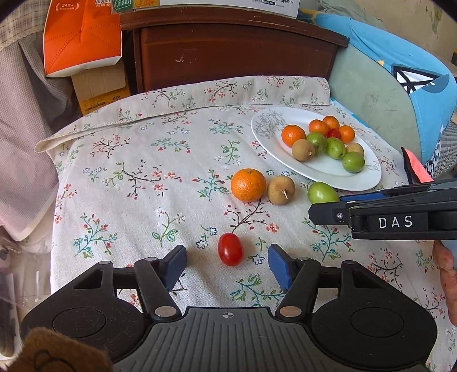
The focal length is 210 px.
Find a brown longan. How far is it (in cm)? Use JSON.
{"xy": [280, 189], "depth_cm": 19.4}
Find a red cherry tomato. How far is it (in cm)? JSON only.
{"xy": [230, 249], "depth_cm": 15.7}
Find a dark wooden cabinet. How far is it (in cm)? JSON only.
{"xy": [234, 54], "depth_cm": 32.5}
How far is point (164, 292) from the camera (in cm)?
7.2
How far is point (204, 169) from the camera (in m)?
0.234
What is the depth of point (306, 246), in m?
0.179
